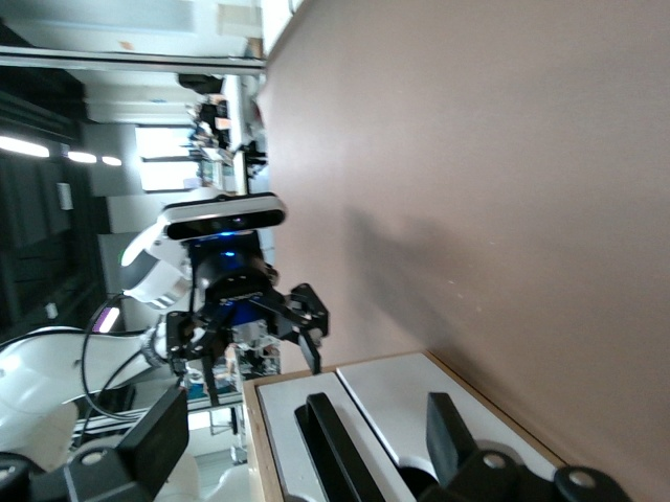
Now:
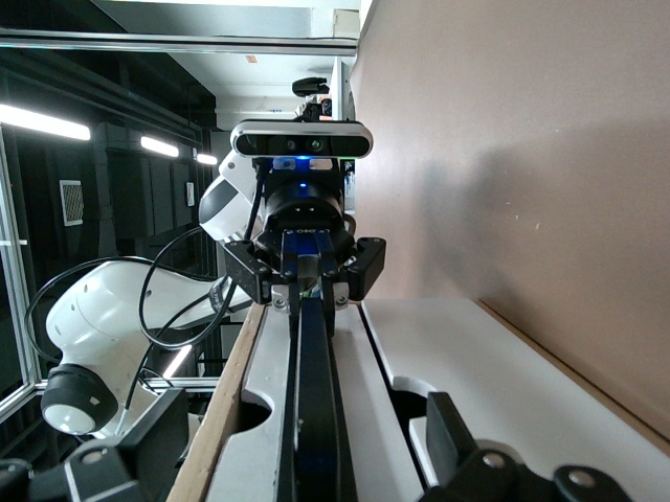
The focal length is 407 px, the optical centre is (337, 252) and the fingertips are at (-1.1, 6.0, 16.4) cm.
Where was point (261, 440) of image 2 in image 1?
out of view
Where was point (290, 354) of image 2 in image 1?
[309, 448]
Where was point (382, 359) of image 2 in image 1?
[381, 437]
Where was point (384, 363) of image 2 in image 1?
[384, 442]
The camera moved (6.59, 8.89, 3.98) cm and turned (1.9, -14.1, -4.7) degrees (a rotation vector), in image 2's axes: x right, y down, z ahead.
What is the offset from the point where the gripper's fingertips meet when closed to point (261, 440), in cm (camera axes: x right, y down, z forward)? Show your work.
Same point in image 1: out of view, so can't triangulate
Depth by eye: about 16.9 cm
Right of the camera = (x - centre x) * depth / focal length = (261 - 337) * 16.9 / 407 = -3.2 cm
Down from the camera = (y - centre y) * depth / focal length = (440 - 252) * 16.9 / 407 = 7.8 cm
From the fingertips = (right, down, depth) - fingertips = (-3.2, 7.8, 16.9) - (-1.1, 6.0, 16.4) = (-2.1, 1.8, 0.5) cm
Is that point where the fingertips would close? no
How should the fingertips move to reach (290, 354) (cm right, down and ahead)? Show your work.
Same point in image 1: (309, 448)
Lens distortion: small
Without the rotation = (309, 448) rotated by (-1.9, 14.1, 4.7) degrees = (393, 468)
Shift in y = 468 - 354 = 114 px
Pixels from centre = 468 - 252 = 216 px
Depth = (focal length * move down - pixels from centre * move ahead) / shift = (407 * 8.89 - 216 * 3.98) / 114 = (3618.23 - 859.68) / 114 = 2758.55 / 114 = 24.2 cm
Right of the camera = (x - centre x) * depth / focal length = (290 - 337) * 24.2 / 407 = -2.8 cm
Down from the camera = (y - centre y) * depth / focal length = (354 - 252) * 24.2 / 407 = 6.1 cm
From the fingertips = (right, down, depth) - fingertips = (-2.8, 6.1, 24.2) - (-1.1, 6.0, 16.4) = (-1.7, 0.1, 7.8) cm
Is that point where the fingertips would close? no
